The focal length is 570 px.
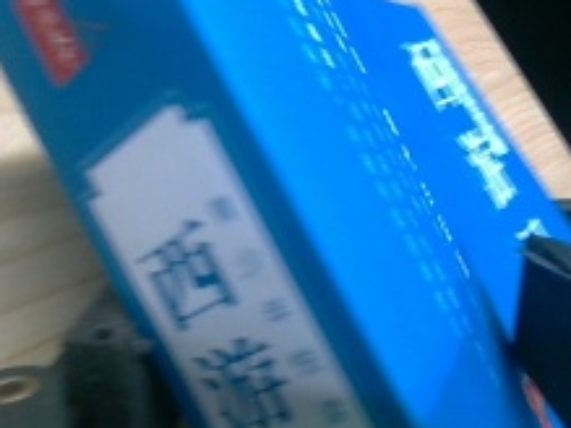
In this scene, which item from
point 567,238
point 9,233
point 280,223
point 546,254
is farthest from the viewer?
point 567,238

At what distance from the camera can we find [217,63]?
0.194ft

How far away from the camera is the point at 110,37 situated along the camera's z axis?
0.206 feet

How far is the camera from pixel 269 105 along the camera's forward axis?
0.062 metres

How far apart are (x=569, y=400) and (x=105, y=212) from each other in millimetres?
67

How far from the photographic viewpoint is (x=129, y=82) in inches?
2.48

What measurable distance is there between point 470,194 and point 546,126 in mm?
332

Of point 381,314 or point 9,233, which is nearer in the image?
point 381,314

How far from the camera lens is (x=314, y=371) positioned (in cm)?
6.0

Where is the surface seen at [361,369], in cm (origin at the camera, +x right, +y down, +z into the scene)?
(0.8, 1.6, 5.9)

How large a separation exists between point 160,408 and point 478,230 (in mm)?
95

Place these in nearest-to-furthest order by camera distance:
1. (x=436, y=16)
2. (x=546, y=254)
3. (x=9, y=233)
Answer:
(x=546, y=254)
(x=9, y=233)
(x=436, y=16)

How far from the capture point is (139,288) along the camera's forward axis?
6.8 cm

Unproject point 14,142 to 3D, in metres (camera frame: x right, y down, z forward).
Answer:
(-0.056, -0.015, 0.119)

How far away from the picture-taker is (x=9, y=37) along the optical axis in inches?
2.69

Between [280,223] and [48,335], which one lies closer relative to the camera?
[280,223]

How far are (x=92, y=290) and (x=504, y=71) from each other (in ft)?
1.285

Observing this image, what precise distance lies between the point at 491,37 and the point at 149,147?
17.25 inches

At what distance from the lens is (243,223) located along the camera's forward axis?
6.1 cm

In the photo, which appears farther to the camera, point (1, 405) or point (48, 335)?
point (48, 335)

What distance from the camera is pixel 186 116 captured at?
0.200 ft

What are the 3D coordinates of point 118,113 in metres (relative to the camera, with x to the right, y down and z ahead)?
(-0.019, -0.011, 0.064)

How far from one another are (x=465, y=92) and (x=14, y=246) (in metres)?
0.144
